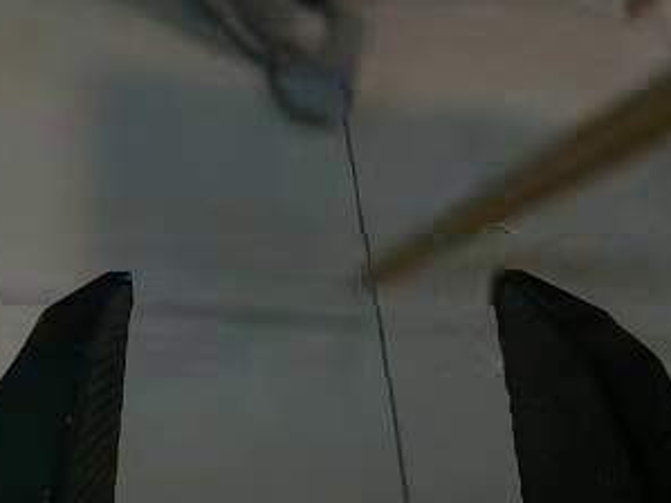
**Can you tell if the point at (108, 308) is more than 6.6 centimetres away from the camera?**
yep

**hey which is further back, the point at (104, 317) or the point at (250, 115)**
point at (250, 115)

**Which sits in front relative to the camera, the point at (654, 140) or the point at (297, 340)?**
point at (654, 140)

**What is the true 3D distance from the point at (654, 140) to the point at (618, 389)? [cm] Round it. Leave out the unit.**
61

